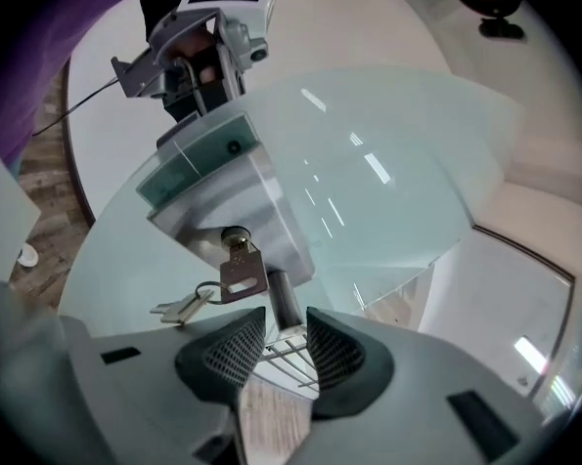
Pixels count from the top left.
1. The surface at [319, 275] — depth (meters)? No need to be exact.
0.56 m.
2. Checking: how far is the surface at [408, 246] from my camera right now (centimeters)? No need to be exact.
58 cm.
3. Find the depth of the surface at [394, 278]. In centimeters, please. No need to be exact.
64 cm.
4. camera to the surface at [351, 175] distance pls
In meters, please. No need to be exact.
0.44 m.
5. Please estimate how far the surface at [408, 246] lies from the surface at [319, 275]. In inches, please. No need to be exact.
17 in.
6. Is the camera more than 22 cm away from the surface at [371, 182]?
Yes.
